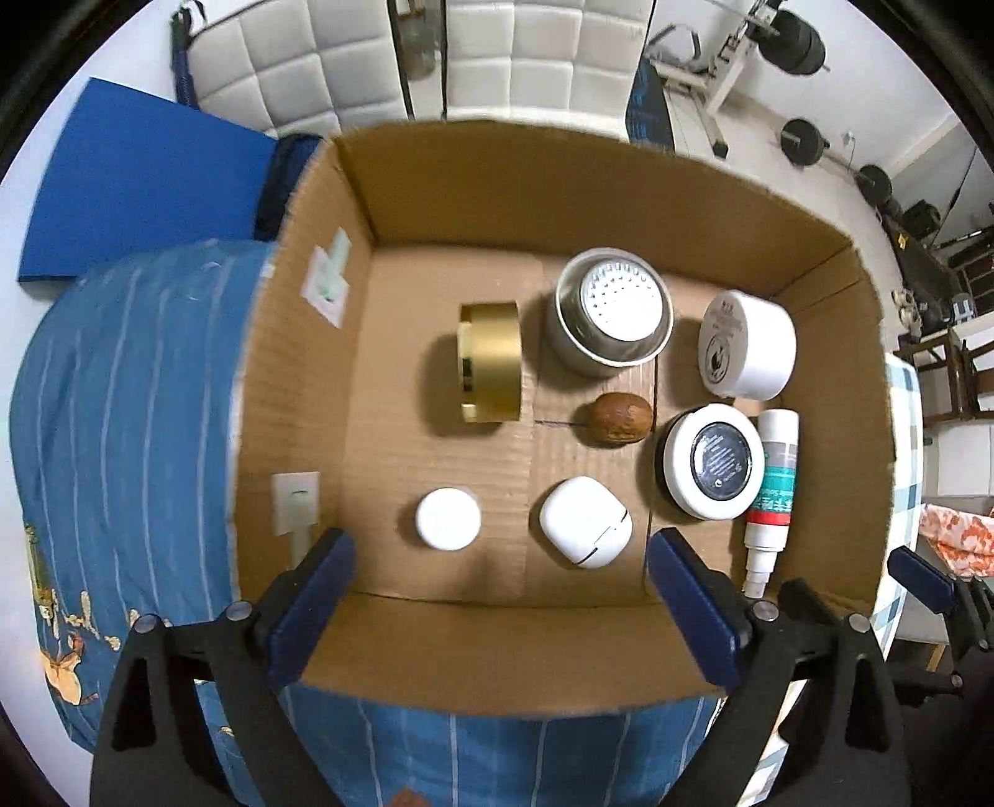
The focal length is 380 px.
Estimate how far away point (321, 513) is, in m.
0.191
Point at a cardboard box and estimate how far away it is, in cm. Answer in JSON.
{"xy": [450, 214], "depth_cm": 20.6}
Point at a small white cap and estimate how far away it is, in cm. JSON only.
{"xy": [446, 519], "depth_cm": 17.5}
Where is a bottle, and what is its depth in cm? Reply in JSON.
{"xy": [768, 519], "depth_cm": 19.7}
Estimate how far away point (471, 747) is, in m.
0.202
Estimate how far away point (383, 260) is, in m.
0.233
